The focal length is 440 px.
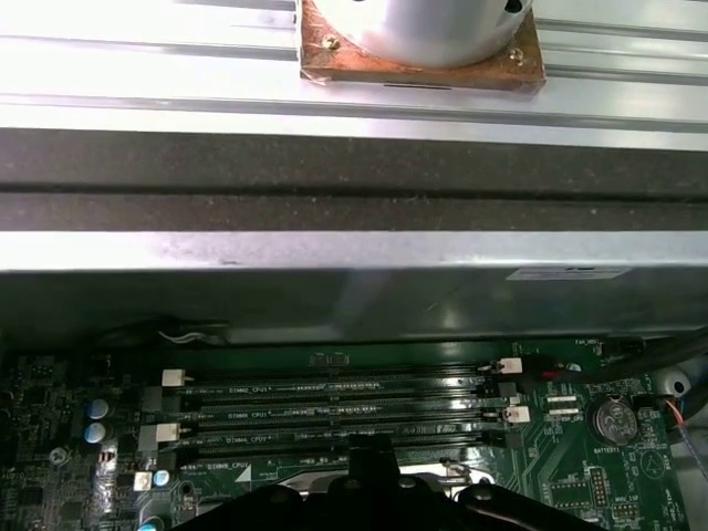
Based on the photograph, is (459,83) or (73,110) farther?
(459,83)

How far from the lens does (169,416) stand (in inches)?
7.10

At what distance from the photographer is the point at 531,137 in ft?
0.905

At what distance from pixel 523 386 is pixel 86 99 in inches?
10.79

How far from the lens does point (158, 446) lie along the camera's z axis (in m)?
0.169

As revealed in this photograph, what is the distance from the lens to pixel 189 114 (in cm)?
25.2

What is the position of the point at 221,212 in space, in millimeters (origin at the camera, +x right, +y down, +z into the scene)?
(-17, -7, 56)

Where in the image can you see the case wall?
(354, 288)

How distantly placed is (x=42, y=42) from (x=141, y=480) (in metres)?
0.249

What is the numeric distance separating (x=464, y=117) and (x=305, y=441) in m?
0.210

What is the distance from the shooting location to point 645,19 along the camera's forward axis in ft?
1.036

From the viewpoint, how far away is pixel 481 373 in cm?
20.1

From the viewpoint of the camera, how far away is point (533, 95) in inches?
11.13

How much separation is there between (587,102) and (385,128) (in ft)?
0.460

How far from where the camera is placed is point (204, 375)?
0.619 feet

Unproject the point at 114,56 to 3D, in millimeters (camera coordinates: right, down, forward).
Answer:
(-141, -126, 254)

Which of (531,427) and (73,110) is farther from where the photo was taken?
(73,110)

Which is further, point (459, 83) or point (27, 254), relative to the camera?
point (459, 83)
